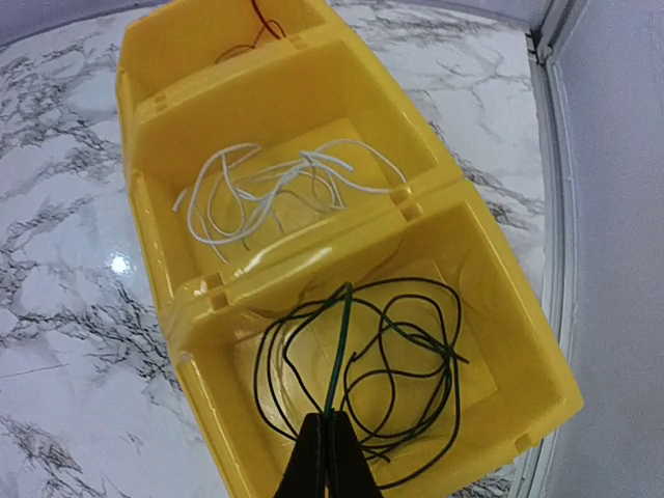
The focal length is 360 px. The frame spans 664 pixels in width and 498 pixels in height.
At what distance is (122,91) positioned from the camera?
243mm

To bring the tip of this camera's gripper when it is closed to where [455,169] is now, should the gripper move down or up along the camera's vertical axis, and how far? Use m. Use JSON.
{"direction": "up", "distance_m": 0.087}

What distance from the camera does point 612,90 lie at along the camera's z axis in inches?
8.25

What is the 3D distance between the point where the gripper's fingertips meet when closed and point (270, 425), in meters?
0.124

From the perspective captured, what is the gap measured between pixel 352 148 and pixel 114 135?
22.1 cm

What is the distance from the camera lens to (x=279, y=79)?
19.9cm

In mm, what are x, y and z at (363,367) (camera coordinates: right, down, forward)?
(24, 72, 203)

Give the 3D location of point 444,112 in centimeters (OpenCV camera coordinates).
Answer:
(9.5, -10.5, 25.8)

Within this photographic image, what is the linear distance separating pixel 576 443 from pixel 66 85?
2.022 ft

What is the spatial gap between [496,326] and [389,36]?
0.878 feet

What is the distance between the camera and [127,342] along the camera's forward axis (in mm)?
223

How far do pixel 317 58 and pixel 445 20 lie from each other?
0.641 feet

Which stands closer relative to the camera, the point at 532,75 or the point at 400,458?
the point at 400,458

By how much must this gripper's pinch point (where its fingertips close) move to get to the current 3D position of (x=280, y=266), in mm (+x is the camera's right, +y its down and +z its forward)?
(-19, -44, 53)

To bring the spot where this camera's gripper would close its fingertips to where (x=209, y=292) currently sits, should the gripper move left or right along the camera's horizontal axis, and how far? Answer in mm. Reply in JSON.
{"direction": "left", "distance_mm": 50}

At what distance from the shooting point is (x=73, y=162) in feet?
0.924

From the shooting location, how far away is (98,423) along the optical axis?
206 mm

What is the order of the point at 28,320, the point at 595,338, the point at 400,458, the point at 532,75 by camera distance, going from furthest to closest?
the point at 532,75, the point at 28,320, the point at 595,338, the point at 400,458

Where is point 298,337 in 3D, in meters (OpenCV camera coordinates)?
(-0.015, 0.056, 0.213)

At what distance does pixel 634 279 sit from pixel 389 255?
0.567ft

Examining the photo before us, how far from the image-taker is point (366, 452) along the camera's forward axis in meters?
0.182

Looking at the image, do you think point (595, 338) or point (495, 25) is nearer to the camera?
point (595, 338)

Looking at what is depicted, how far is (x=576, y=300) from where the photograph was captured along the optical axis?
0.816 feet

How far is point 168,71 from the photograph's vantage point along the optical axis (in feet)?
0.905

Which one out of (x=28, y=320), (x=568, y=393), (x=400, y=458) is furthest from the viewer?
(x=28, y=320)

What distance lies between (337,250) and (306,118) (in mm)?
133

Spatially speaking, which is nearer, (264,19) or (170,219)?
(170,219)
